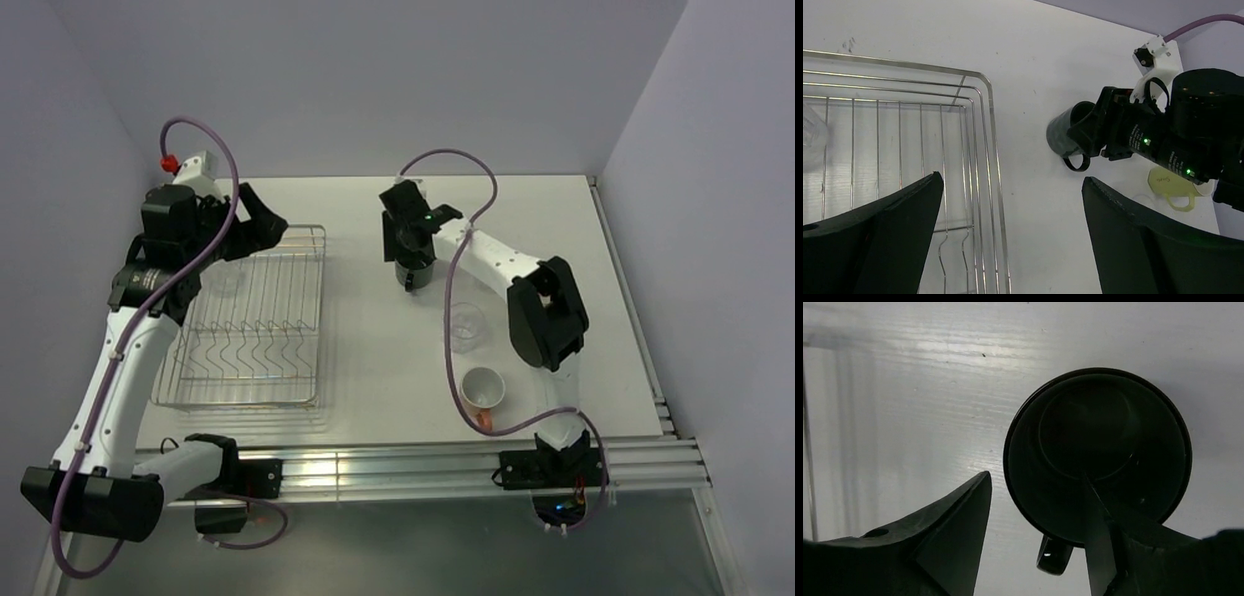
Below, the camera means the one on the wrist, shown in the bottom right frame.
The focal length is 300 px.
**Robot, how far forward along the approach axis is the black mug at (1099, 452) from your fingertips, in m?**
0.057

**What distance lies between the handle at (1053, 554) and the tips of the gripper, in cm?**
5.2

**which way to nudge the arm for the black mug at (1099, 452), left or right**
right

